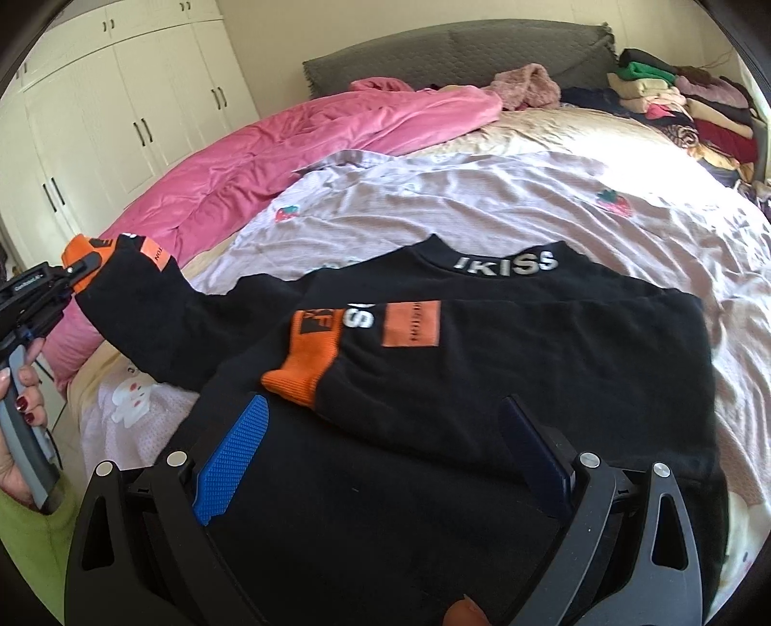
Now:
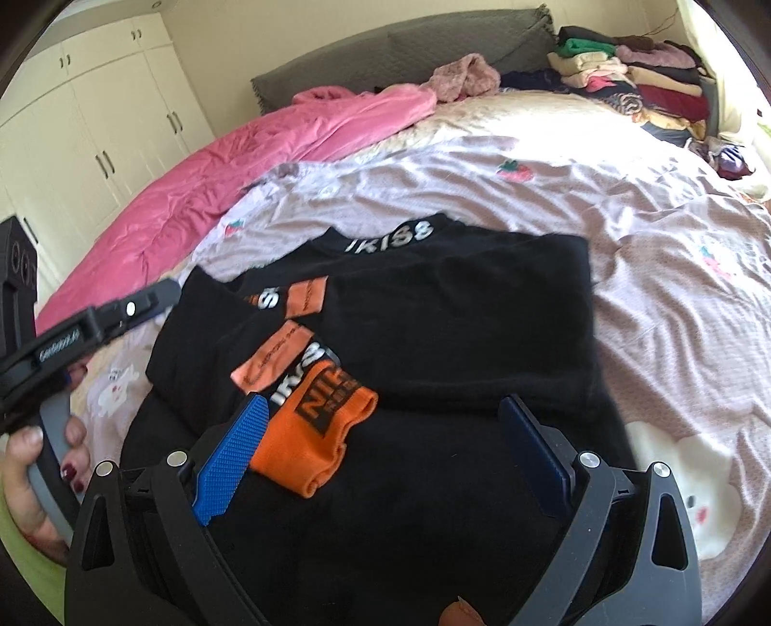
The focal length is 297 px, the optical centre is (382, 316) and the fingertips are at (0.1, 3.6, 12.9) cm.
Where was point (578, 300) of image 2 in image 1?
[705, 372]
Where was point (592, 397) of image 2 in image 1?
[714, 473]
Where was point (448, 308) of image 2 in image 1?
[591, 366]
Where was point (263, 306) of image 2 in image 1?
[352, 325]
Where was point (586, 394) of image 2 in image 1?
[710, 471]
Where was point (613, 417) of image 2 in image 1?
[723, 491]
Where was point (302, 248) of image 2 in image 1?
[396, 254]
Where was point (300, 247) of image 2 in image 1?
[392, 252]
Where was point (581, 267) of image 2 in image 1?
[704, 335]
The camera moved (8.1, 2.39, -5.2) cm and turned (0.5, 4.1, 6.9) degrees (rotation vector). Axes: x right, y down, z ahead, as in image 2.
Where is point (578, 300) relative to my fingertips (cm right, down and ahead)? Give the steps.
Same point in image 1: (705, 372)
Lens distortion: too large to triangulate
Depth ≈ 17.4 cm
Right of the camera ≈ 13.7 cm
Down from the camera ≈ -1.1 cm
From the fingertips = (right, down, depth) - fingertips = (13.7, -1.1, 17.4) - (0.1, 3.6, 12.9) = (13.6, -4.7, 4.5) cm
Is that point where the fingertips would close? no
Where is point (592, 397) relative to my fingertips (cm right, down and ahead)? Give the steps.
Same point in image 1: (714, 473)
Lens distortion: too large to triangulate
Depth ≈ 12.9 cm
Right of the camera ≈ 11.5 cm
Down from the camera ≈ 4.5 cm
From the fingertips = (right, down, depth) - fingertips = (11.5, 4.5, 12.9) - (0.1, 3.6, 12.9) = (11.4, 0.9, 0.0) cm
Is that point where the fingertips would close? no
